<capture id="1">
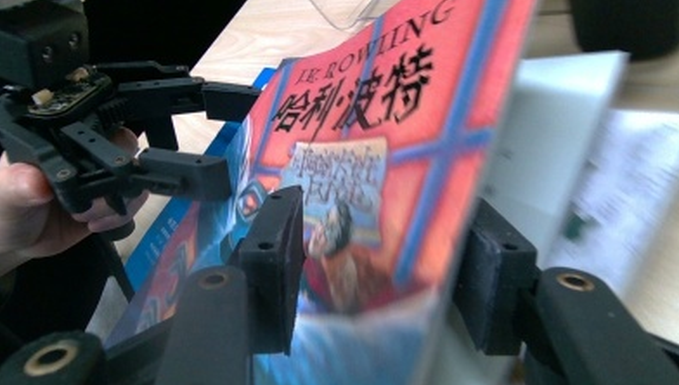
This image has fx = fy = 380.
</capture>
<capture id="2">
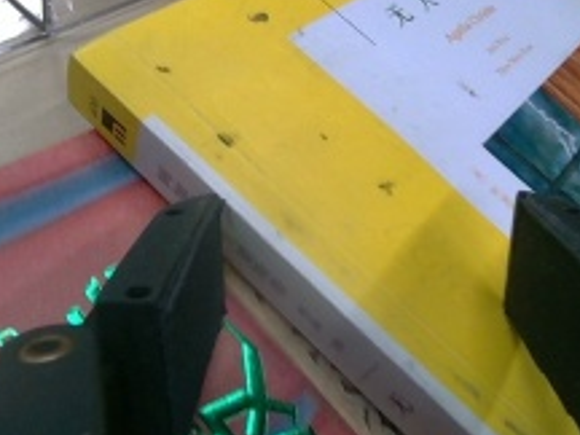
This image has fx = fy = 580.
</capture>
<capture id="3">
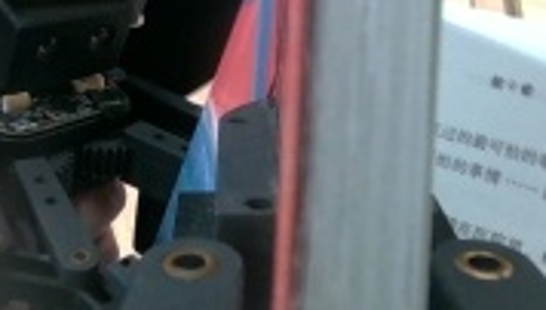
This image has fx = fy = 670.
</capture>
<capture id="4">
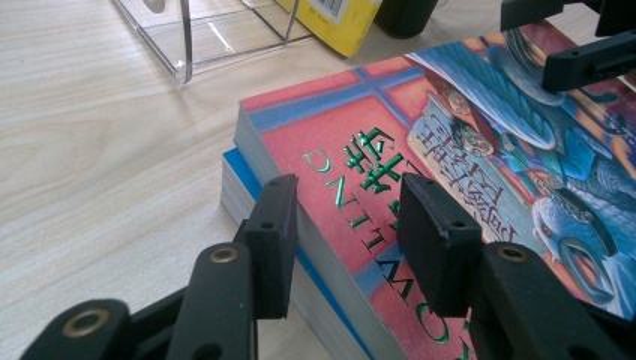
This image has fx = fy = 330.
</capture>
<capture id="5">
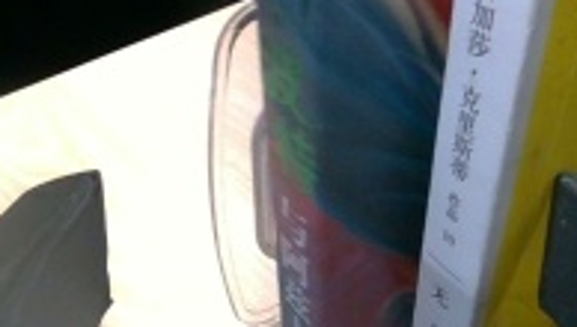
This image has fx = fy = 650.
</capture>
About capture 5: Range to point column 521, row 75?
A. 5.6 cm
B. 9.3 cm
B
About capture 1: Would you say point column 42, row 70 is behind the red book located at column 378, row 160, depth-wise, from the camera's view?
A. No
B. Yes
B
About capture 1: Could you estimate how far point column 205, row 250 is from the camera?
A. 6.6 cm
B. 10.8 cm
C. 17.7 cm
C
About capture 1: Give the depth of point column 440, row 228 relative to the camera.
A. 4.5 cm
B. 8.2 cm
B
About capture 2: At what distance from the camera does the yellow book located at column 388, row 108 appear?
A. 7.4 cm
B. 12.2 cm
B
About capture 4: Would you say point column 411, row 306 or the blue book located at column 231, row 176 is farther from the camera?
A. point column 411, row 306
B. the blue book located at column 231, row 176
B
